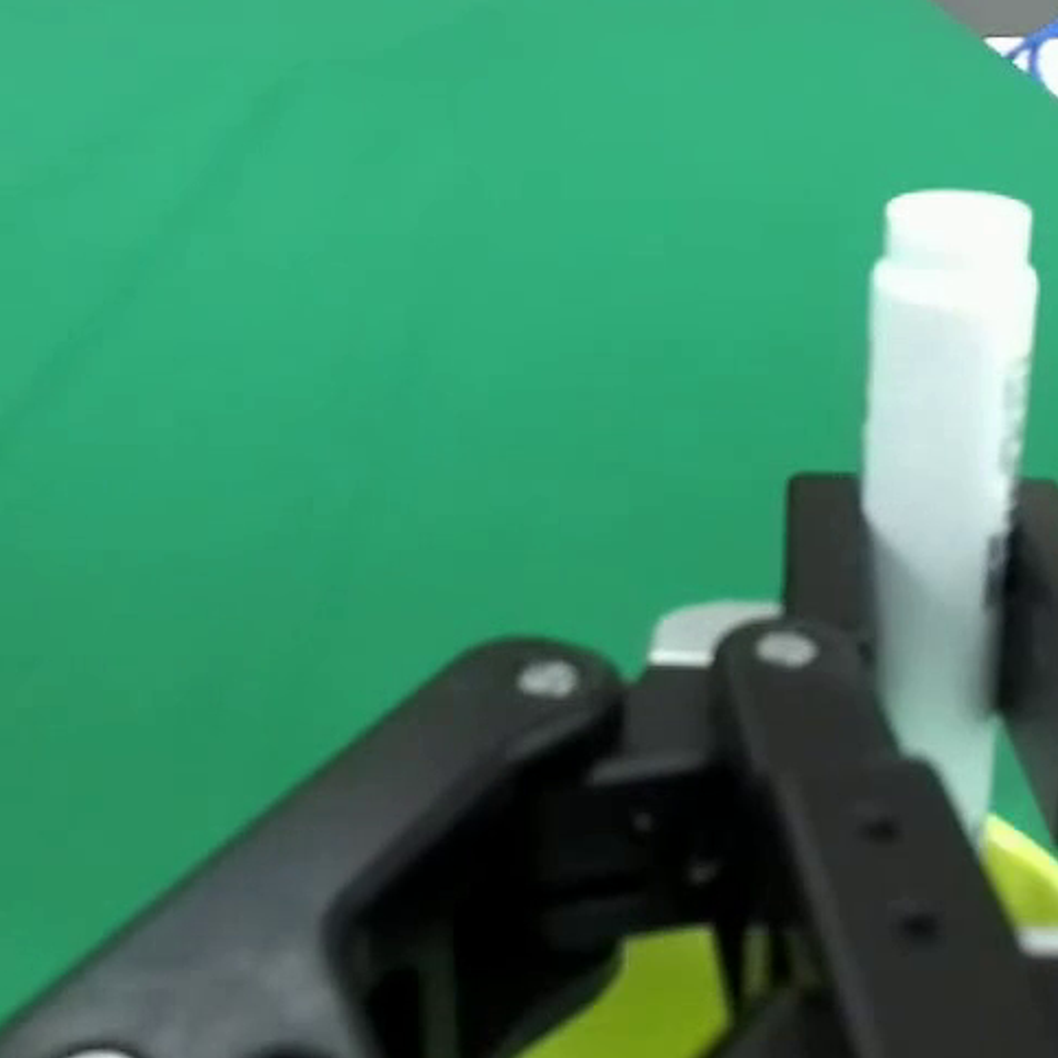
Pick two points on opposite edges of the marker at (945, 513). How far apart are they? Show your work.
Real span: about 1.4 cm
Opposite edges: (861, 506), (1009, 519)
Span in the image = sqrt((1009 - 861)^2 + (519 - 506)^2) = 149 px
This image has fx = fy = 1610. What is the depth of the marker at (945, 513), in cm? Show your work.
Depth = focal length * real span / span in the image = 1610 * 1.4 / 149 = 15.1 cm
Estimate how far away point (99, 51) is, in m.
0.640
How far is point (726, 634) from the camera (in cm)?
14.0
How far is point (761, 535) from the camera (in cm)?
41.9
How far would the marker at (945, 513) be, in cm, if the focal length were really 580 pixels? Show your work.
Depth = focal length * real span / span in the image = 580 * 1.4 / 149 = 5.4 cm
